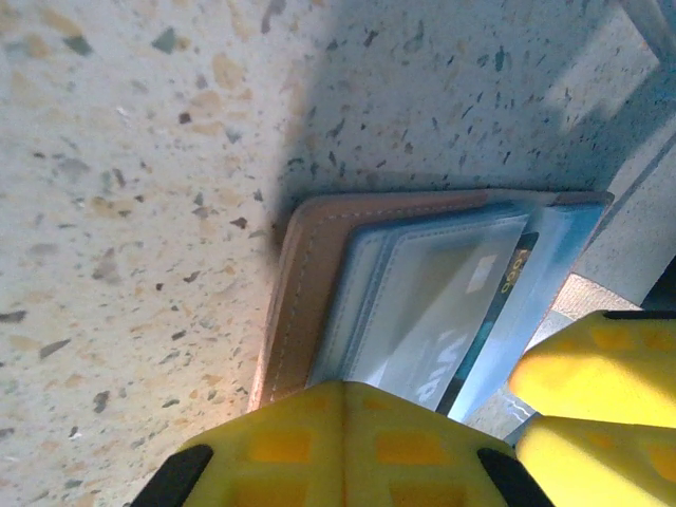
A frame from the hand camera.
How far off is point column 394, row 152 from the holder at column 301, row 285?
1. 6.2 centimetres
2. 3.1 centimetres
2
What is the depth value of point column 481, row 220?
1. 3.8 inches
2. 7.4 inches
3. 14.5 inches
1
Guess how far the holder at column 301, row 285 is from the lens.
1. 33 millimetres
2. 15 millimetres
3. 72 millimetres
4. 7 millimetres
3
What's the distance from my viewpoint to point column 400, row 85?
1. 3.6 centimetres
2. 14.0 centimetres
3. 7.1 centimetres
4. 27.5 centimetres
3
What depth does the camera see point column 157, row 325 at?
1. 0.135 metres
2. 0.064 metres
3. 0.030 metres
2
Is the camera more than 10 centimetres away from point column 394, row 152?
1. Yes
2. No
2
